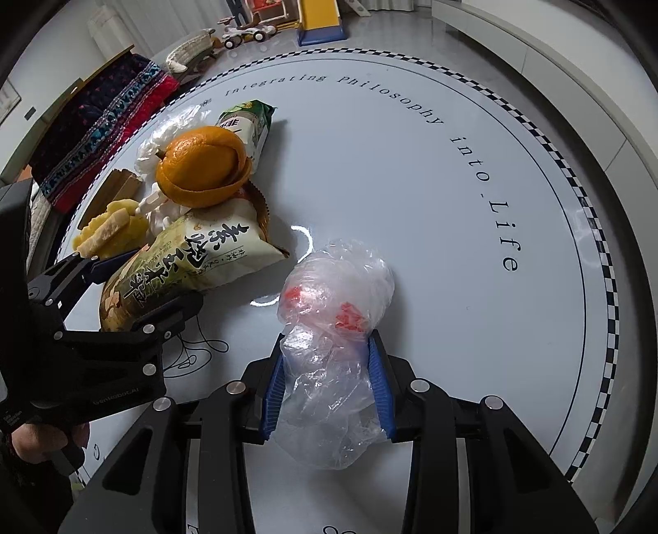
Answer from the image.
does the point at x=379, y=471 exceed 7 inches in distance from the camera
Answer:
Nope.
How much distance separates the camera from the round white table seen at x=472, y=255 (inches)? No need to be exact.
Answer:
6 inches.
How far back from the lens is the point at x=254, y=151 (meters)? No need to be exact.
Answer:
0.18 meters.
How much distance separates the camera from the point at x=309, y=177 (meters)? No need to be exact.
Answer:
0.19 meters.
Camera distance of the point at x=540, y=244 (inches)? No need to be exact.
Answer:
5 inches.
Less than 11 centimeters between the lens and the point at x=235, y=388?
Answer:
Yep.
